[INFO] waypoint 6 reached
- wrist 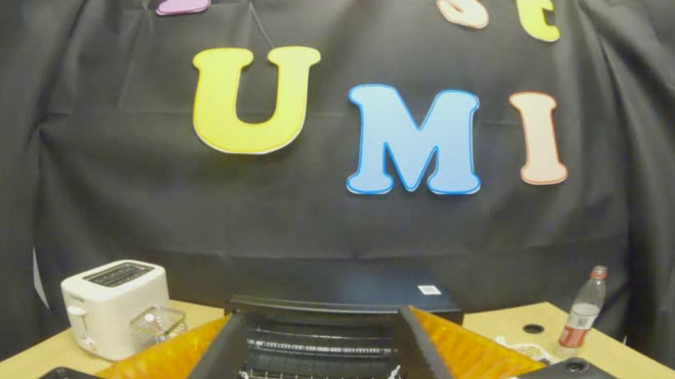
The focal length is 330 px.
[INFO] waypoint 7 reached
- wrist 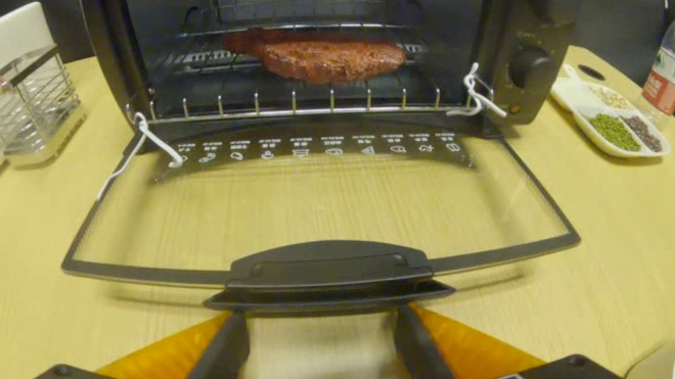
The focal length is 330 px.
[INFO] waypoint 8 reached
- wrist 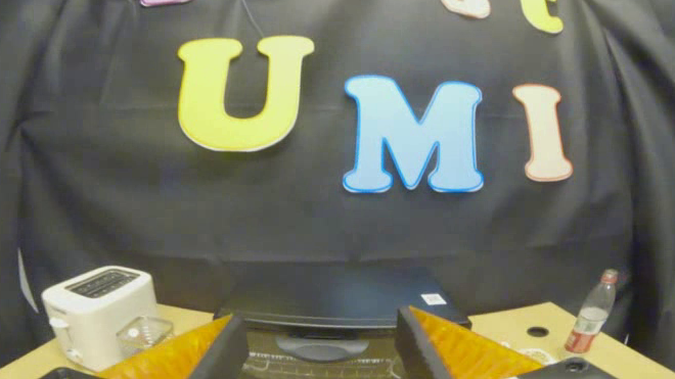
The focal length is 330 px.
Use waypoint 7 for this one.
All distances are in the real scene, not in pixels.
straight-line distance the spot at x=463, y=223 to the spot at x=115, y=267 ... 8.4 inches
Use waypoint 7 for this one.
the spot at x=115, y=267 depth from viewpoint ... 5.4 inches
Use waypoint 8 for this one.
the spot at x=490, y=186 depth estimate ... 30.8 inches
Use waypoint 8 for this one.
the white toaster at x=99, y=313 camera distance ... 15.1 inches
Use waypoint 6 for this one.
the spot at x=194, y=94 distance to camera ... 30.7 inches
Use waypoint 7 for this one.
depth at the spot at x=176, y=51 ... 10.1 inches
